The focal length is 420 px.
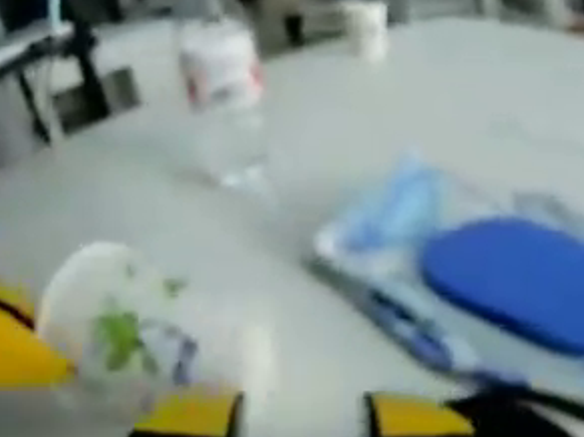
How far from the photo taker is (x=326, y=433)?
15.0 cm

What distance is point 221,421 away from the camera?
90 mm

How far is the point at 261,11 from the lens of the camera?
4323mm

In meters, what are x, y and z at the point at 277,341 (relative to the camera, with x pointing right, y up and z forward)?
(-0.007, -0.058, 0.195)

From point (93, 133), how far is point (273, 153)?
0.305 meters

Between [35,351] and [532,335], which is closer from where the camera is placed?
[35,351]

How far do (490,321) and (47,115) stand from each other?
169.5 centimetres

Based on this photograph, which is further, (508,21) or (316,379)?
(508,21)

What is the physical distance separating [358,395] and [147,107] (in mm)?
535

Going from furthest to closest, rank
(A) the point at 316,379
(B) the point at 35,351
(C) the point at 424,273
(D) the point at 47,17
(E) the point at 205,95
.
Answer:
(D) the point at 47,17
(E) the point at 205,95
(C) the point at 424,273
(A) the point at 316,379
(B) the point at 35,351

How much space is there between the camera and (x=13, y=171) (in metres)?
0.472

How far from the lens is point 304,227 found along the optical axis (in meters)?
0.270

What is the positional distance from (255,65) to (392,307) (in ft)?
0.655

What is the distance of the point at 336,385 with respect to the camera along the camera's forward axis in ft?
0.555

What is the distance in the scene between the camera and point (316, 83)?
54.4cm

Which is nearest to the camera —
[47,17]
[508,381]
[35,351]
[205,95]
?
[35,351]

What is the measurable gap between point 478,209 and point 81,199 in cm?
32.8

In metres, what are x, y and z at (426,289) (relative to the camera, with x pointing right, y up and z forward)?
(0.065, -0.035, 0.198)

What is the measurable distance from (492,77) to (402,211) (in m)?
0.360

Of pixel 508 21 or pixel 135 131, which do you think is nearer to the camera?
pixel 135 131

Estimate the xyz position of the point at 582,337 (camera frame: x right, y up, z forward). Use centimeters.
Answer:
(12.5, -5.2, 14.8)

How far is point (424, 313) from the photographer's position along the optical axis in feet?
0.602

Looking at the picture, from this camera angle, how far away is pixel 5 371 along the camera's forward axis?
11.4 centimetres
